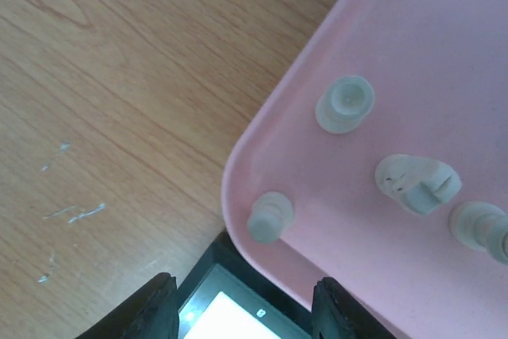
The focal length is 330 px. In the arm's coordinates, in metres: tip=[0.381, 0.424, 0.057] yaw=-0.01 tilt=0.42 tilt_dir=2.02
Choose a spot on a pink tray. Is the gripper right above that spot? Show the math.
Pink tray: at (445, 52)
Spot straight below the gripper: (261, 265)
Error right in the image ≈ 0.062 m
Error up in the image ≈ 0.076 m
Image right, in the arm's axes = (cos(yaw), sin(yaw)) = (cos(-0.01), sin(-0.01)) = (1.000, -0.010)
Image up, in the arm's axes = (-sin(yaw), cos(yaw)) = (0.010, 1.000)
Move = error right × image right + error up × image up = 0.062 × (1.000, -0.010) + 0.076 × (0.010, 1.000) = (0.063, 0.075) m
New position = tip + move = (0.381, 0.424) + (0.063, 0.075) = (0.444, 0.499) m
Length of the move = √(0.063² + 0.075²) = 0.098 m
Lined up (within 0.02 m)? 0.098 ≥ 0.02, so no
